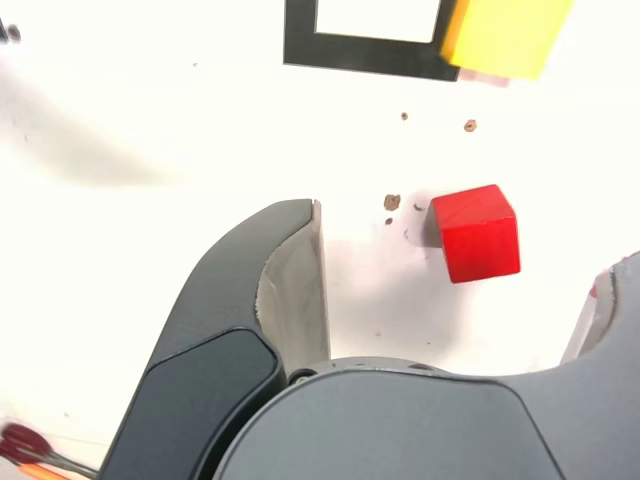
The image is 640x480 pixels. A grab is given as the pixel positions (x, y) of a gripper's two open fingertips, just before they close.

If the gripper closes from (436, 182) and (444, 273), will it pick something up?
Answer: Yes

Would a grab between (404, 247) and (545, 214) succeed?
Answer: Yes

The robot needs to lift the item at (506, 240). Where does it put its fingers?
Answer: [[420, 235], [524, 215]]

